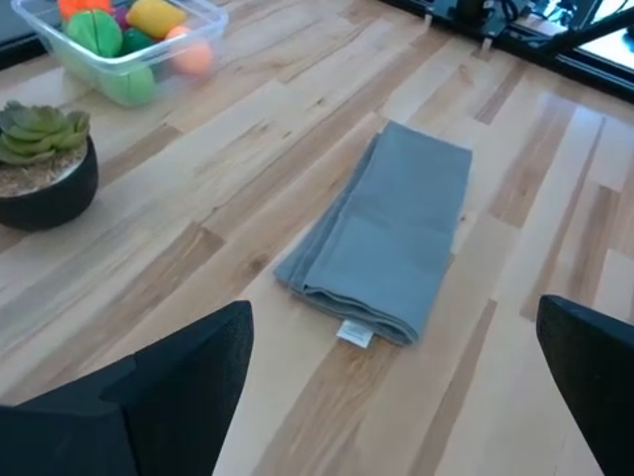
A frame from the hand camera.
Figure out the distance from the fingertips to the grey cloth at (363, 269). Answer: 24.8 centimetres
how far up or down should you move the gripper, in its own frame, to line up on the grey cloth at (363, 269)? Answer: down by 8.7 centimetres
